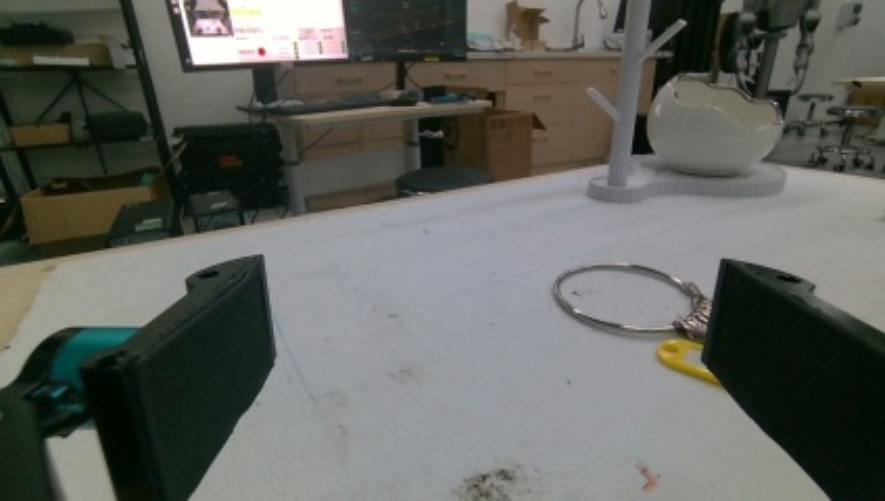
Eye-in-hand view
The true width of the white bowl is 12.9 centimeters.
From where the picture was taken, the white bowl is about 46.6 centimeters away.
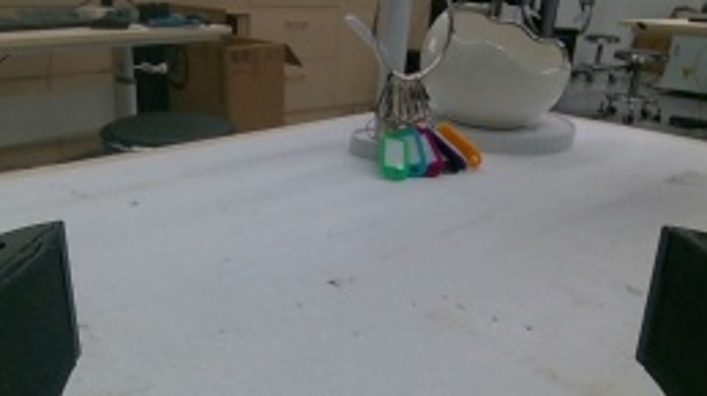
From where the picture was taken, the white bowl located at (x=495, y=86) is about 51.2 centimeters away.
